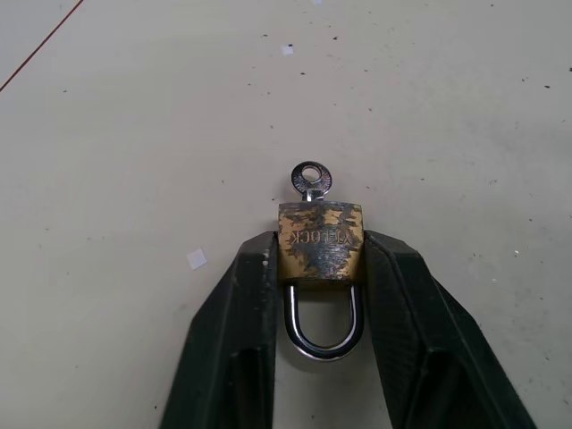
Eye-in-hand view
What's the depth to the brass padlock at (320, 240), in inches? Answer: The distance between the lens and the brass padlock at (320, 240) is 3.6 inches.
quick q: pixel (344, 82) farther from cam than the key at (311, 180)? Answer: yes
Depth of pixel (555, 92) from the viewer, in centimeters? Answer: The camera sees pixel (555, 92) at a depth of 12.7 centimeters.
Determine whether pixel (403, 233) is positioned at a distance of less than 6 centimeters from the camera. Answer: no
